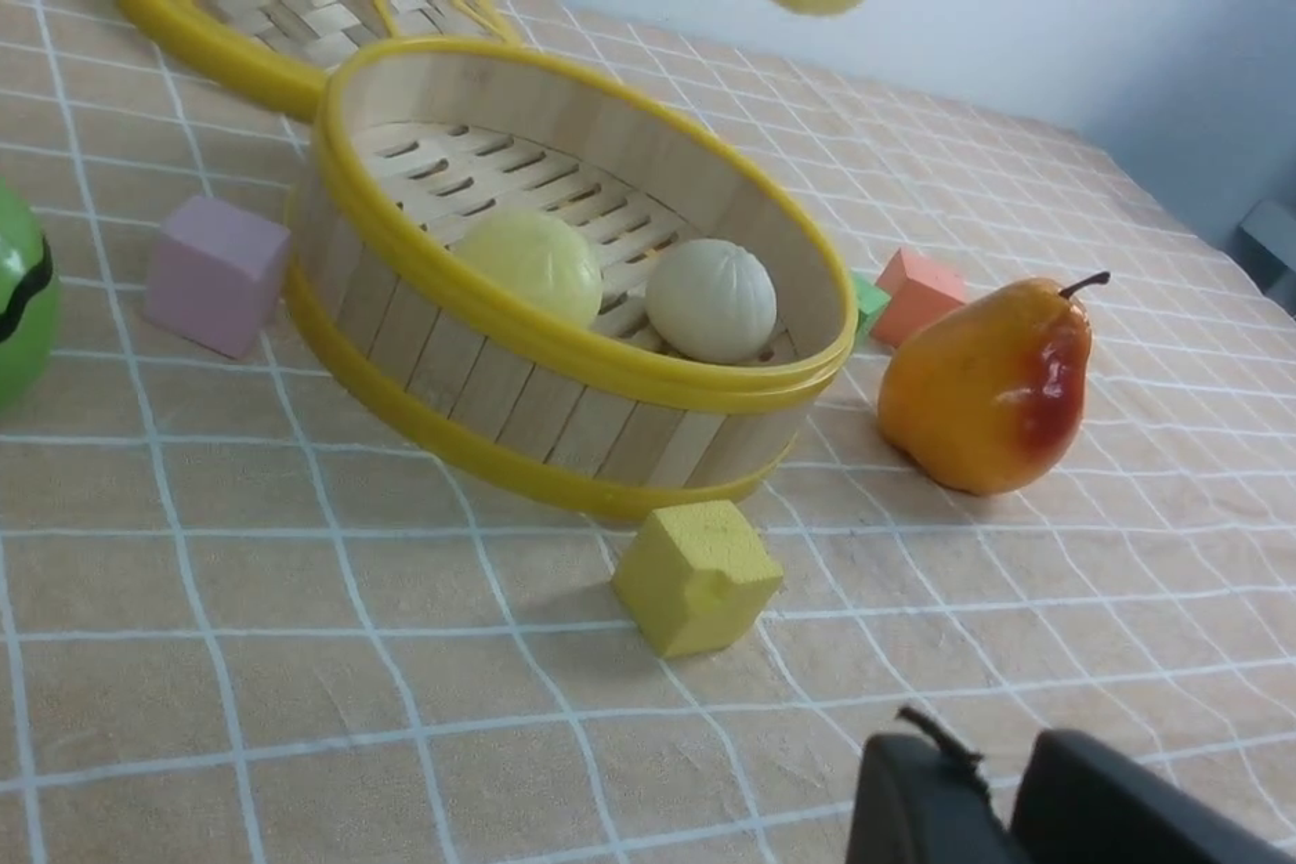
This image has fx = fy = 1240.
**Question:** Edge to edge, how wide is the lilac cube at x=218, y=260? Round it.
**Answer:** About 4 centimetres

